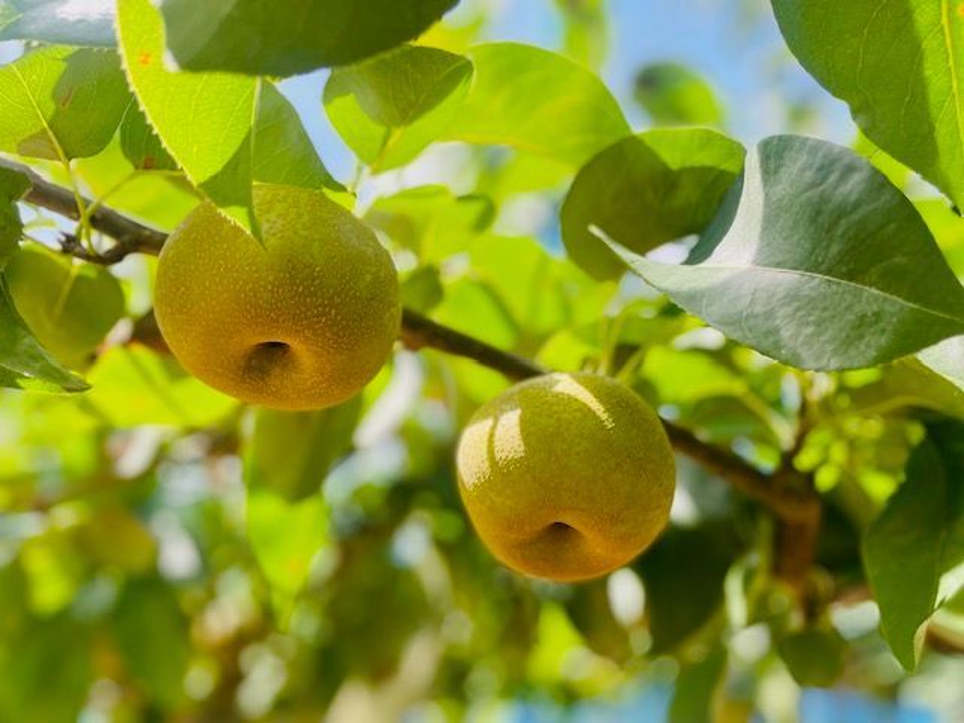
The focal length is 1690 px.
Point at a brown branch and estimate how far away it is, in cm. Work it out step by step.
Pixel: (446, 339)
Edges: (0, 164), (814, 514)
Span in the image = sqrt((814 - 0)^2 + (514 - 164)^2) = 886 px
True span ≈ 34.1 cm
Depth = focal length * true span / span in the image = 1690 * 34.1 / 886 = 65.0 cm
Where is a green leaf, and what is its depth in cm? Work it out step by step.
Pixel: (646, 193)
Edges: (564, 241), (738, 143)
Span in the image = sqrt((738 - 564)^2 + (241 - 143)^2) = 200 px
True span ≈ 7.4 cm
Depth = focal length * true span / span in the image = 1690 * 7.4 / 200 = 62.5 cm
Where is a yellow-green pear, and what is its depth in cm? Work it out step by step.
Pixel: (279, 300)
Edges: (158, 279), (399, 321)
Span in the image = sqrt((399 - 158)^2 + (321 - 279)^2) = 245 px
True span ≈ 7.5 cm
Depth = focal length * true span / span in the image = 1690 * 7.5 / 245 = 51.7 cm
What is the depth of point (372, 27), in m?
0.45
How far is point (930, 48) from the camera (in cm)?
51.3
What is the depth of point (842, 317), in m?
0.48
